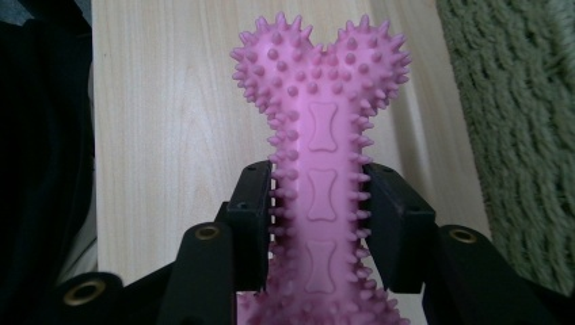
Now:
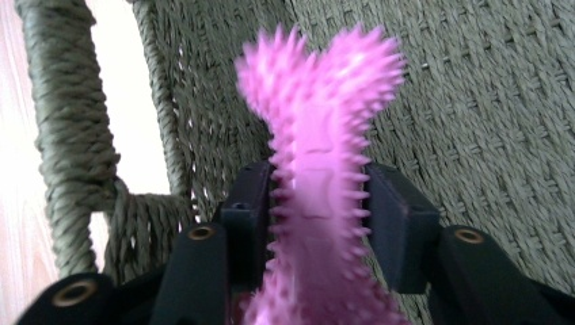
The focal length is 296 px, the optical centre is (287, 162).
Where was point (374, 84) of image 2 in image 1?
moved
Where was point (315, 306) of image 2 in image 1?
moved
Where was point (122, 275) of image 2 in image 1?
on the gripper
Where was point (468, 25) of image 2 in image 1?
out of view
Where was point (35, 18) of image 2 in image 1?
out of view
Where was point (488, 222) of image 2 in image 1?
out of view
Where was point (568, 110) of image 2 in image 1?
out of view
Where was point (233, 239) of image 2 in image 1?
on the gripper
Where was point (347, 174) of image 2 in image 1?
moved
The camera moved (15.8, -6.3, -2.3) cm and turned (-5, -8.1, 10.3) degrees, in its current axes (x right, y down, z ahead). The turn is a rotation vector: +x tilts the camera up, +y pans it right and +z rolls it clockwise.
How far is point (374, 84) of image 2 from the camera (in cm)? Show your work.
Match in image 1: it moved, so can't triangulate
Depth by eye ≈ 8.0 cm
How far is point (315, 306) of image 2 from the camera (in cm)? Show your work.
Match in image 1: it moved, so can't triangulate
Depth by eye ≈ 7.2 cm
